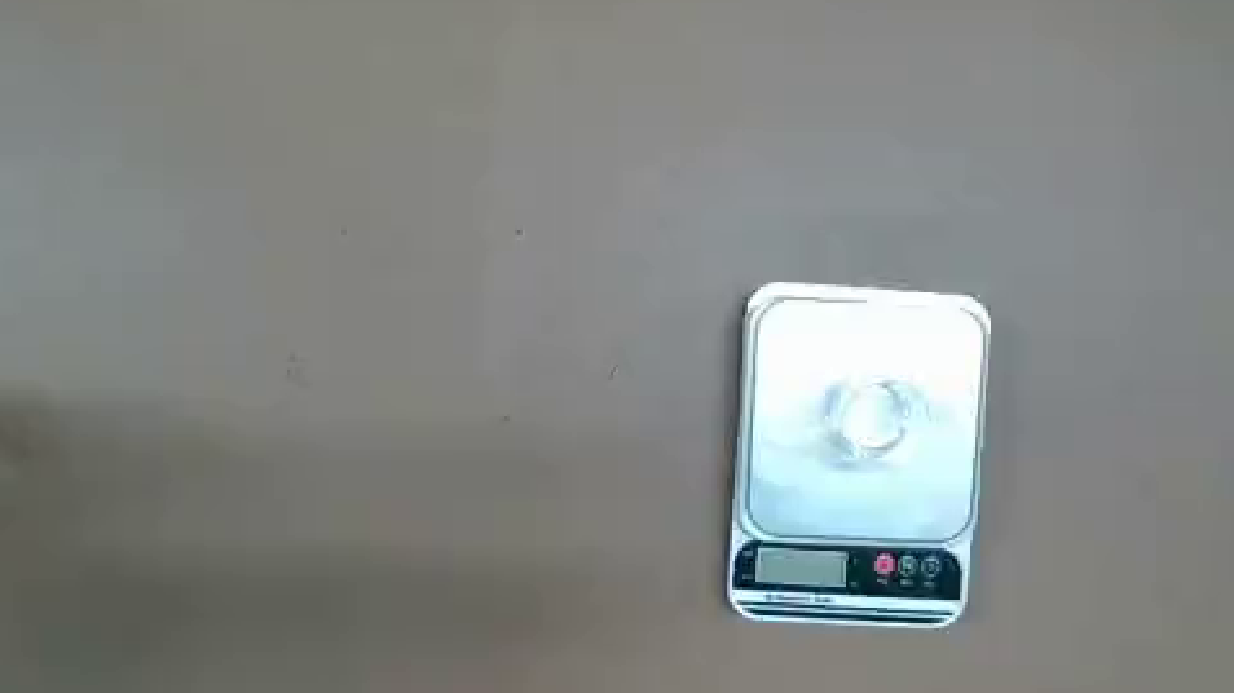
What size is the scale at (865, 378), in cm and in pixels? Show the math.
Real span: about 20.3 cm
Edge pixels: (847, 625), (870, 290)
Apparent span = sqrt((870 - 847)^2 + (625 - 290)^2) = 336 px
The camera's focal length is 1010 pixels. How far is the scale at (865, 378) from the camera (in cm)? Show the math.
Depth = focal length * real span / apparent span = 1010 * 20.3 / 336 = 61.0 cm
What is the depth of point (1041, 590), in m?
0.629
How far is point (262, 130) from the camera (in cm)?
58.7
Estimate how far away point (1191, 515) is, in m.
0.629
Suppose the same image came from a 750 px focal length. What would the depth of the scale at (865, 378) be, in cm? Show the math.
Depth = focal length * real span / apparent span = 750 * 20.3 / 336 = 45.3 cm
